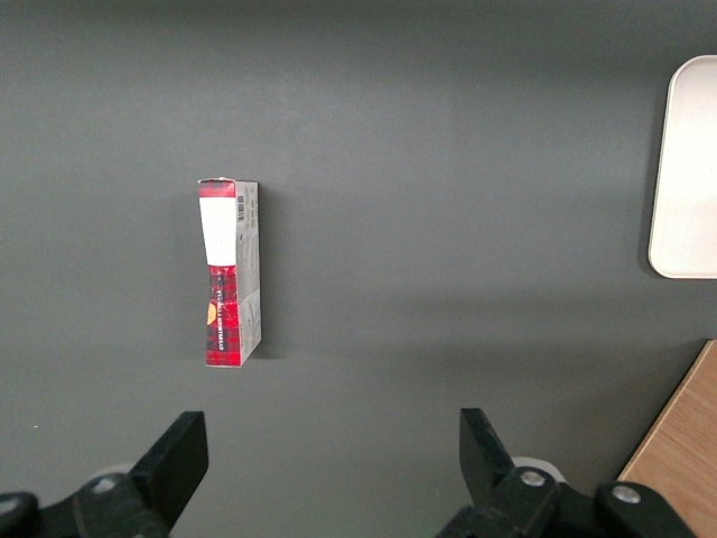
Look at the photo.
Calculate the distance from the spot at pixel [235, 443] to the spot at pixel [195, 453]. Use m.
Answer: ~0.507 meters
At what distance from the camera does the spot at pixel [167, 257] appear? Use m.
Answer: Its depth is about 0.542 meters.
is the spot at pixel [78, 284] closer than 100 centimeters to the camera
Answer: yes
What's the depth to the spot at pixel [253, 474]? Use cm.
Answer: Close to 60.1 centimeters.
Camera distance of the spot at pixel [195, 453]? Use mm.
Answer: 132 millimeters.
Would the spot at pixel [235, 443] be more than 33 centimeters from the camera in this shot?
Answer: yes
